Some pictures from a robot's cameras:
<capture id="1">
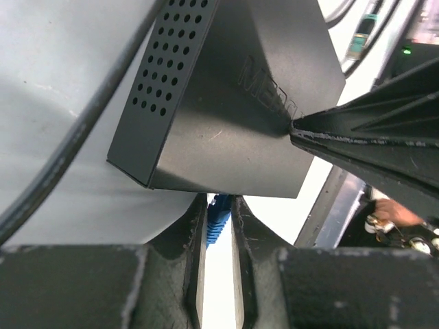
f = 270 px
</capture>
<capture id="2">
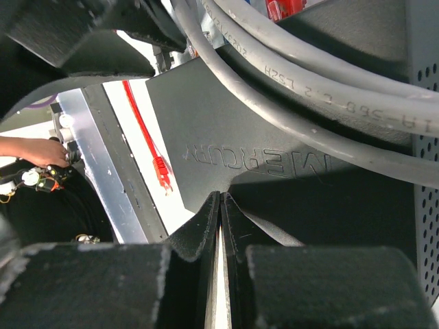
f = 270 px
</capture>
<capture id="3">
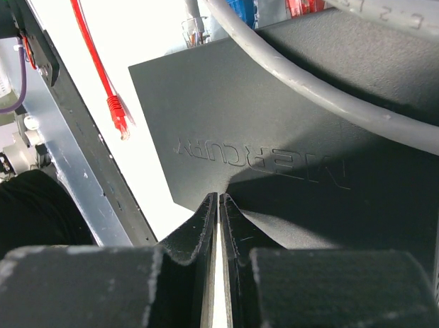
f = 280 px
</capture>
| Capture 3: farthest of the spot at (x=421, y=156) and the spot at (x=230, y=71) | The spot at (x=230, y=71). |
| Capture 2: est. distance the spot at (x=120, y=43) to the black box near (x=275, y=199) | 5.3 in. |
